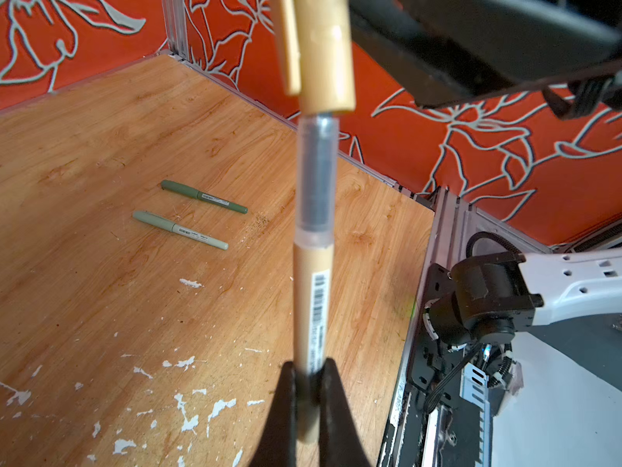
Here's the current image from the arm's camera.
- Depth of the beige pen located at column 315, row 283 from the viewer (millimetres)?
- Roughly 71 mm from the viewpoint.
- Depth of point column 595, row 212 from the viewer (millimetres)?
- Roughly 507 mm from the viewpoint.
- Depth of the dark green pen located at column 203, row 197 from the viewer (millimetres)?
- Roughly 412 mm from the viewpoint.
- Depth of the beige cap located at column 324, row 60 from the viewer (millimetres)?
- Roughly 54 mm from the viewpoint.
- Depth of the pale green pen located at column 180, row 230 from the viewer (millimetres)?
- Roughly 374 mm from the viewpoint.
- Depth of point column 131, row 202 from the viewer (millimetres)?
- Roughly 382 mm from the viewpoint.
